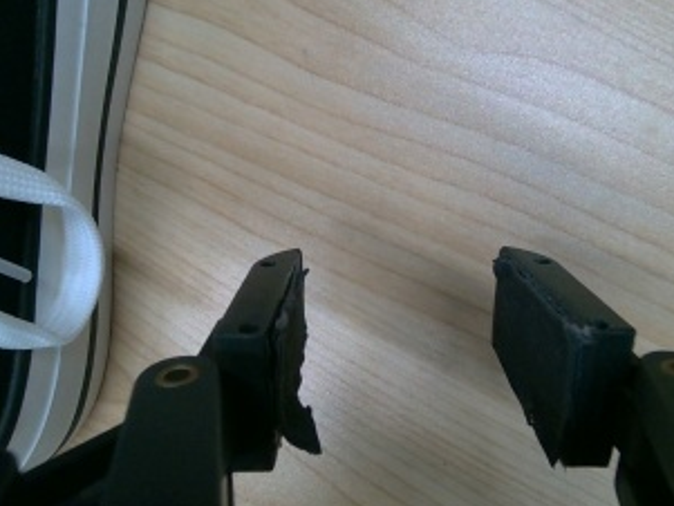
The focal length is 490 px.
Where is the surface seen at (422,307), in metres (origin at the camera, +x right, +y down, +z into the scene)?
(0.022, 0.014, 0.125)

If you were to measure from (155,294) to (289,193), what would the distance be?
0.046m

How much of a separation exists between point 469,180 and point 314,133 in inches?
1.64

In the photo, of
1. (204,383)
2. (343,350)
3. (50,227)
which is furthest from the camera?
(343,350)

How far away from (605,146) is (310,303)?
0.085 meters

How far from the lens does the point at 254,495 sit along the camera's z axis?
5.26 inches

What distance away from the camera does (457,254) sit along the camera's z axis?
4.86 inches

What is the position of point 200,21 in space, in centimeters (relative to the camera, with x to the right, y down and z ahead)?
(-3.6, -6.2, 13.1)

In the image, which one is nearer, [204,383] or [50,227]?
[204,383]

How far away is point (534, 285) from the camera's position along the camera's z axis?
8.0 centimetres

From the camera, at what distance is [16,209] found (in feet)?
0.328

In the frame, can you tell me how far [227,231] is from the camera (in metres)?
0.132

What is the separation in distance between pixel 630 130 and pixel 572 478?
0.089 meters

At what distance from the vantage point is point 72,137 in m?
0.112

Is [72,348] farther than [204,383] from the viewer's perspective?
Yes

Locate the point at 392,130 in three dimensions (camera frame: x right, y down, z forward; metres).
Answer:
(0.015, -0.031, 0.125)

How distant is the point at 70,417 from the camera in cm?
12.6

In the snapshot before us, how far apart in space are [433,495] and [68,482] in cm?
9.5

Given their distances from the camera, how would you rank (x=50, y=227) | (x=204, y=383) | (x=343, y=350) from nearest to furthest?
(x=204, y=383), (x=50, y=227), (x=343, y=350)

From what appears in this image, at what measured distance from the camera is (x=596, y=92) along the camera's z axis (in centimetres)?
11.7

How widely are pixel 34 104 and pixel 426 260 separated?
94 millimetres

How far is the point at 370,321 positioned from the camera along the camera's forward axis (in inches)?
5.02
